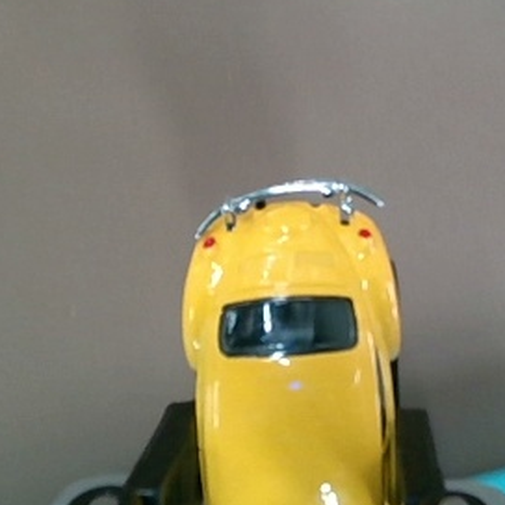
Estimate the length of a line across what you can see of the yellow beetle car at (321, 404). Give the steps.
Physical span ≈ 4.0 cm
Endpoints: (197, 407), (394, 403)
Apparent span = √((394 - 197)² + (407 - 403)²) = 197 px
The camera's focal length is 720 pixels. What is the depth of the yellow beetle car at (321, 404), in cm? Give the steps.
Distance from the camera = focal length · physical span / apparent span = 720 · 4.0 / 197 = 14.6 cm
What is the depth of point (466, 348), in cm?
32.8
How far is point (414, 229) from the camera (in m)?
0.321
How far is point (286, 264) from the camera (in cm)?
14.8
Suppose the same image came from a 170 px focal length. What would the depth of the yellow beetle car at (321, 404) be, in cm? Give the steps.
Distance from the camera = focal length · physical span / apparent span = 170 · 4.0 / 197 = 3.5 cm
